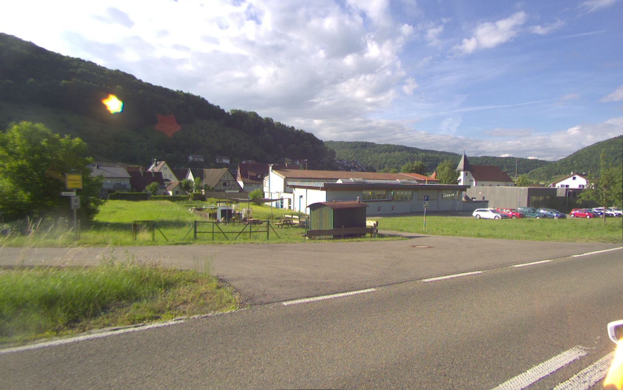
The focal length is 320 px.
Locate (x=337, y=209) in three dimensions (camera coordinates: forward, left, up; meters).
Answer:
(17.53, -1.28, -0.63)

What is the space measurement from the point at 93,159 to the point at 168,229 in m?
18.1

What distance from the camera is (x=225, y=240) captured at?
44.3ft

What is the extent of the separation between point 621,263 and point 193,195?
3069 inches

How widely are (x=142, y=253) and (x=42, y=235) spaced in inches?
357

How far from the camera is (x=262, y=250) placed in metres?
10.2

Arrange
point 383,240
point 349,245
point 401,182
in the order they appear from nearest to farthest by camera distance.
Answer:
point 349,245 → point 383,240 → point 401,182

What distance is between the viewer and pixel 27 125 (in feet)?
88.8

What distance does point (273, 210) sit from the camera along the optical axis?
4265 centimetres

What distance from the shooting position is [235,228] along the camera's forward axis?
17990mm

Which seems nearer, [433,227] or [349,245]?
[349,245]

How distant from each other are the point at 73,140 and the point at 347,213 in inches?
1100

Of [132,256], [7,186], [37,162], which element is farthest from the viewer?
[37,162]

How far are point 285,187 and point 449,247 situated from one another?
5545 centimetres

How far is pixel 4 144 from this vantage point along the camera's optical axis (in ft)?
87.9

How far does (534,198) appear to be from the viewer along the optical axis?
231 feet

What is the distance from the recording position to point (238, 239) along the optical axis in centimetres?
1373

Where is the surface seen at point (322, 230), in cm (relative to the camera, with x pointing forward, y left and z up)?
(1690, -46, -170)

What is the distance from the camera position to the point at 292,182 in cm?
6010

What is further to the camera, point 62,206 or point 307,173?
point 307,173

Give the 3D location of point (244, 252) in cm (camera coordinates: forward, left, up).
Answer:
(966, 210, -161)

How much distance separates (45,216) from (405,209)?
47.4 m

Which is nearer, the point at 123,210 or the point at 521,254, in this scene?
the point at 521,254
